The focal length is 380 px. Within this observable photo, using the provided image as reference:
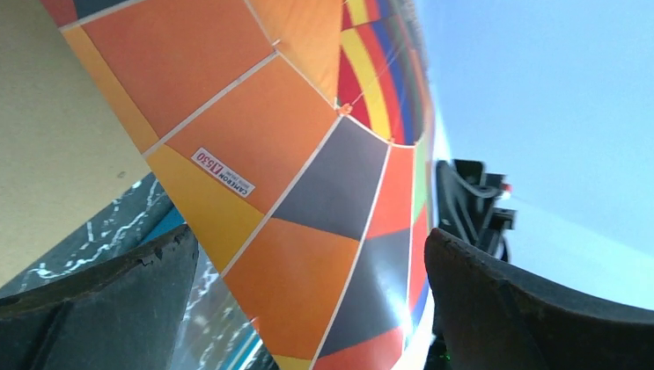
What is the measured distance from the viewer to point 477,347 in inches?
4.04

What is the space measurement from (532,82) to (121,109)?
0.63 meters

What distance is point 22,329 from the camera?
0.06 metres

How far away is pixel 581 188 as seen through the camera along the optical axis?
0.76m

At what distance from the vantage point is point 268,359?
68.6 cm

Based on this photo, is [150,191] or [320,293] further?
[150,191]

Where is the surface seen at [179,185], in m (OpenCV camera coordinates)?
(-0.047, 0.000, 0.120)

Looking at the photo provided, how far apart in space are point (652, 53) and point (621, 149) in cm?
20.4

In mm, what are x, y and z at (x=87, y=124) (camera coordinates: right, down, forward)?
(-142, -36, 220)

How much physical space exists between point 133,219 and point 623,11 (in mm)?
559

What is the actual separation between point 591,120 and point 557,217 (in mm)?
357

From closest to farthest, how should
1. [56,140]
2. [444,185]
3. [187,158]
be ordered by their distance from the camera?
[187,158]
[56,140]
[444,185]

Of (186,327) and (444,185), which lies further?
(186,327)

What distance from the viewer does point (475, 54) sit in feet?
2.00

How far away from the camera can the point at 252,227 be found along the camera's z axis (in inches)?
5.19

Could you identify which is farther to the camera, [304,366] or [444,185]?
[444,185]

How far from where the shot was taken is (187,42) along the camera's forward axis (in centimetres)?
11.7

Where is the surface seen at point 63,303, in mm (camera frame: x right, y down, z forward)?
(-51, 23, 71)

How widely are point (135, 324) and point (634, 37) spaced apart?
1.942ft

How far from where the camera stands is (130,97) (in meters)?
0.11

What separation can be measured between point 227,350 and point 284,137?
0.47m

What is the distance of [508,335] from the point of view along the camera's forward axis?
8.6 centimetres

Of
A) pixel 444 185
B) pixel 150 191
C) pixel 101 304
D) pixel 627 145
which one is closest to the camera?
pixel 101 304
